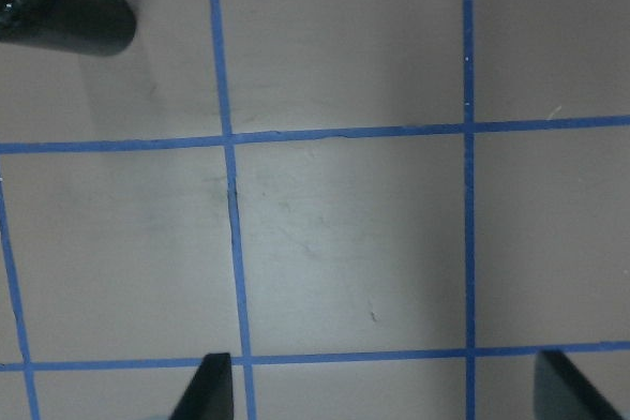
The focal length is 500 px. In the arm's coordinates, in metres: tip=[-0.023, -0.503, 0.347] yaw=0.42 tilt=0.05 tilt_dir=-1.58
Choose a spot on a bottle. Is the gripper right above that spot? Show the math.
Bottle: pixel (49, 6)
Going straight down, the gripper lands at: (360, 190)
Error right in the picture: about -0.223 m
Error up in the picture: about 0.155 m
Picture right, in the arm's axes = (cos(yaw), sin(yaw)) = (cos(0.42), sin(0.42)) = (0.913, 0.408)
Picture up, in the arm's axes = (-sin(yaw), cos(yaw)) = (-0.408, 0.913)
Move = error right * picture right + error up * picture up = -0.223 * (0.913, 0.408) + 0.155 * (-0.408, 0.913) = (-0.267, 0.051) m
Target = tip + move = (-0.023, -0.503) + (-0.267, 0.051) = (-0.290, -0.452) m
Distance to move = sqrt((-0.267)^2 + 0.051^2) = 0.272 m
Lined up (within 0.02 m)? 0.272 >= 0.02, so no
